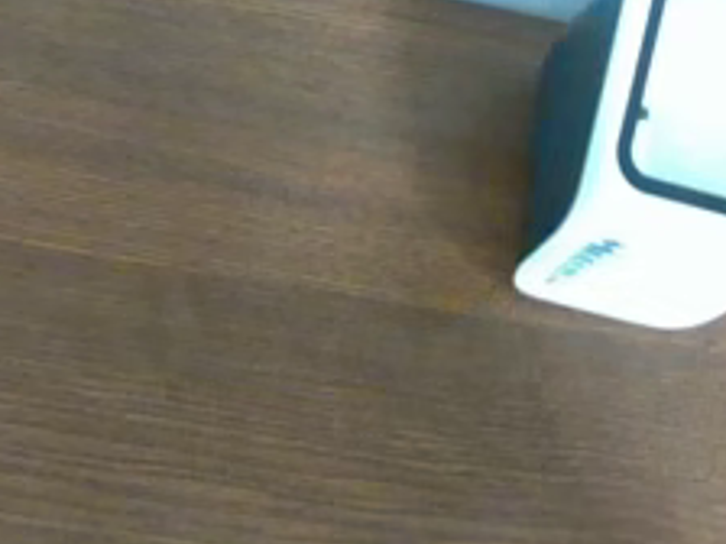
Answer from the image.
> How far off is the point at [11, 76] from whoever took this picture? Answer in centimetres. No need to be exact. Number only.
40
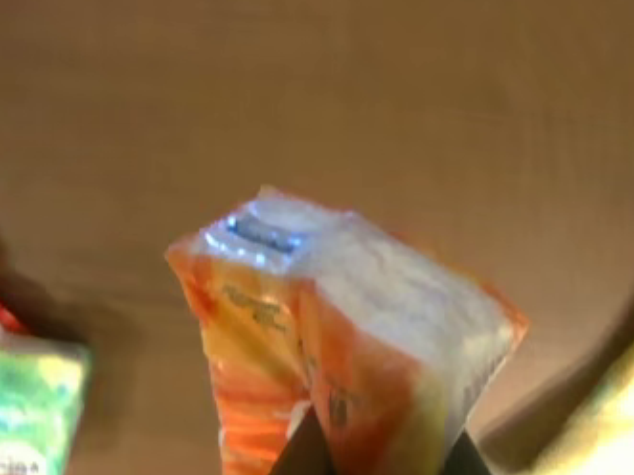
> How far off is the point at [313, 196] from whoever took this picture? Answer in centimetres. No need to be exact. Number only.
36
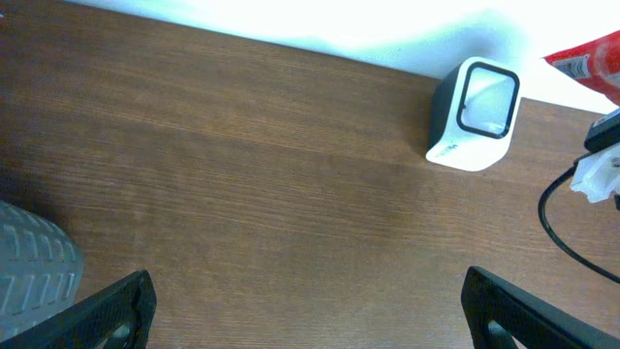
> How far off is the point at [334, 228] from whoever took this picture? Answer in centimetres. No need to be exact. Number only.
39
